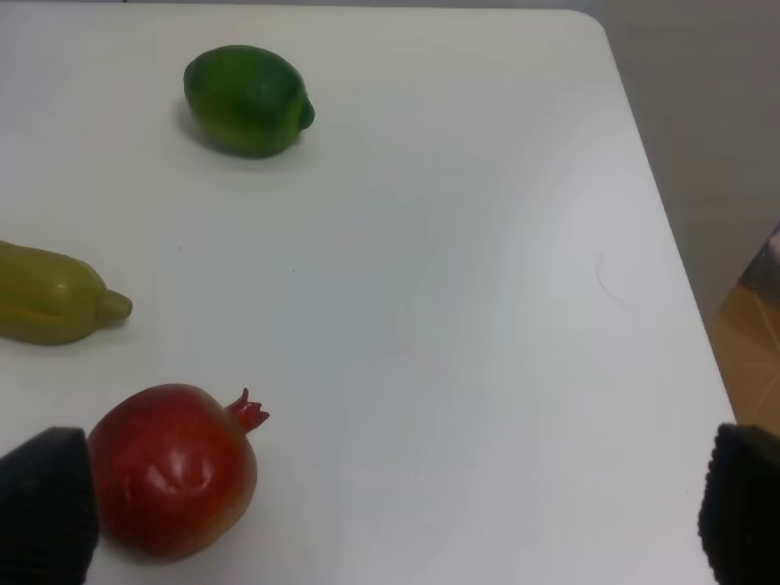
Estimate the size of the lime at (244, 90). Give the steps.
Real size ~ 7.9 cm
Edges: (228, 45), (268, 156)
Size in the image = sqrt((268 - 228)**2 + (156 - 45)**2) = 118 px
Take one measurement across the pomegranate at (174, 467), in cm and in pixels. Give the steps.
Real size ~ 7.6 cm
Edges: (167, 561), (181, 384)
Size in the image = sqrt((181 - 167)**2 + (561 - 384)**2) = 178 px
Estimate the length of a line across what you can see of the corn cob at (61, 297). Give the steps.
Real size ~ 5.2 cm
Edges: (51, 345), (70, 257)
Size in the image = sqrt((70 - 51)**2 + (345 - 257)**2) = 90 px
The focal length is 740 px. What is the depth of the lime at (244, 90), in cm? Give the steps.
Depth = focal length * real size / size in the image = 740 * 7.9 / 118 = 49.5 cm
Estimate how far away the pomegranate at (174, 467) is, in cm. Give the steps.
Depth = focal length * real size / size in the image = 740 * 7.6 / 178 = 31.6 cm
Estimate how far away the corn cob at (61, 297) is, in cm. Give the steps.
Depth = focal length * real size / size in the image = 740 * 5.2 / 90 = 42.8 cm
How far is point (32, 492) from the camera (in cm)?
9.8
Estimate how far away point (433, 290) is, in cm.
47.6
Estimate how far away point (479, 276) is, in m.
0.484
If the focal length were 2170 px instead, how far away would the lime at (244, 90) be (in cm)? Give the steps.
Depth = focal length * real size / size in the image = 2170 * 7.9 / 118 = 145.3 cm
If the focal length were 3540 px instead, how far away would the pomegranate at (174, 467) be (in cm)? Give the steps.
Depth = focal length * real size / size in the image = 3540 * 7.6 / 178 = 151.1 cm
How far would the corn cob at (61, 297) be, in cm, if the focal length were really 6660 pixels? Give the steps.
Depth = focal length * real size / size in the image = 6660 * 5.2 / 90 = 384.8 cm
